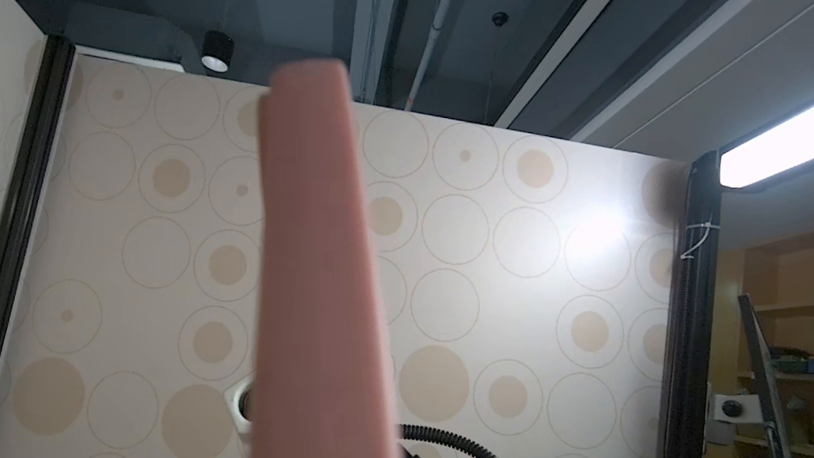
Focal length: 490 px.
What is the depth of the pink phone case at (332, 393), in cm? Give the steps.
Physical size: about 1.9 cm
Opposite edges: (249, 398), (393, 391)
Size in the image = sqrt((393 - 249)^2 + (398 - 391)^2) = 144 px
Depth = focal length * physical size / size in the image = 490 * 1.9 / 144 = 6.5 cm
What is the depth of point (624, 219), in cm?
76.1
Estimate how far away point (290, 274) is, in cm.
6.8
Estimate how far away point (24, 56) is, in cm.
73.0
